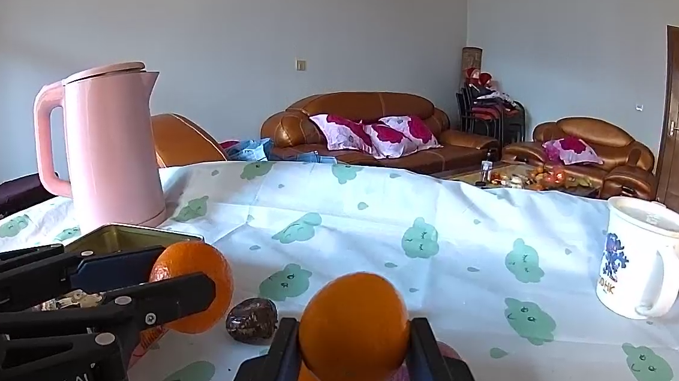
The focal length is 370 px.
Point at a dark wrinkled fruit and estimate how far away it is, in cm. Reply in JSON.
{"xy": [251, 320], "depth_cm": 24.8}
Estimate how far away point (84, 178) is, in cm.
38.9
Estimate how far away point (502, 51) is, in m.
3.89
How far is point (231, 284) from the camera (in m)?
0.18
